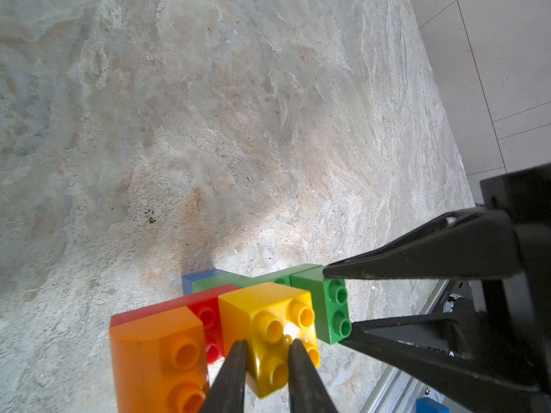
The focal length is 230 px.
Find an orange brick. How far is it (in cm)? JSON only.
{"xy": [157, 345], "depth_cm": 7.1}
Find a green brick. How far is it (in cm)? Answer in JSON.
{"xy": [329, 291], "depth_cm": 12.0}
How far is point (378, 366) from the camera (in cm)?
31.8
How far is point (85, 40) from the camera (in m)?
0.179
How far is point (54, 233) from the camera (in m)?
0.161
